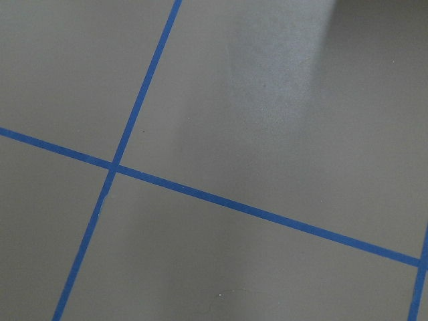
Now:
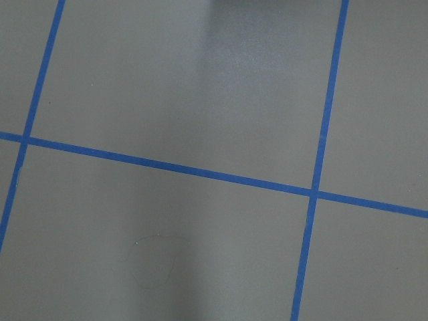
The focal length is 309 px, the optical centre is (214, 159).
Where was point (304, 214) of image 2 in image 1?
[411, 287]
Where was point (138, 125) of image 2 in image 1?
[233, 165]
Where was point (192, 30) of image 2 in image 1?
[299, 72]
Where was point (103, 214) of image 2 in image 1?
[186, 257]
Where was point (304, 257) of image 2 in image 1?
out of view
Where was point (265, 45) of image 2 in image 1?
[375, 95]
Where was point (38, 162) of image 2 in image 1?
[124, 193]
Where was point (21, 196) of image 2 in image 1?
[102, 226]
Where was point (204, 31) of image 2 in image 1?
[311, 73]
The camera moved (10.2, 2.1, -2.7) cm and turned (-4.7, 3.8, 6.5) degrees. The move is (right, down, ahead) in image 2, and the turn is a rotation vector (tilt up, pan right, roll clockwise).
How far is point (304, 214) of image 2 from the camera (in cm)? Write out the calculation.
Same point in image 1: (411, 287)
Lens distortion: small
Corrected for the turn = (411, 287) rotated by (4.7, -3.8, -6.5) degrees = (389, 234)
Disparity in x = 389 − 304 = 85 px
Pixels from centre = 389 − 214 = 175 px
Depth = (focal length × move right − pixels from centre × move ahead) ÷ disparity = (309 × 10.2 − 175 × (-2.7)) ÷ 85 = (3151.8 − (-472.5)) ÷ 85 = 3624.3 ÷ 85 = 42.6 cm
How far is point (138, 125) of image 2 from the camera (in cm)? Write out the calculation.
Same point in image 1: (233, 165)
Lens distortion: small
Corrected for the turn = (233, 165) rotated by (4.7, -3.8, -6.5) degrees = (212, 139)
Disparity in x = 212 − 138 = 74 px
Pixels from centre = 212 − 214 = -2 px
Depth = (focal length × move right − pixels from centre × move ahead) ÷ disparity = (309 × 10.2 − (-2) × (-2.7)) ÷ 74 = (3151.8 − 5.4) ÷ 74 = 3146.4 ÷ 74 = 42.5 cm
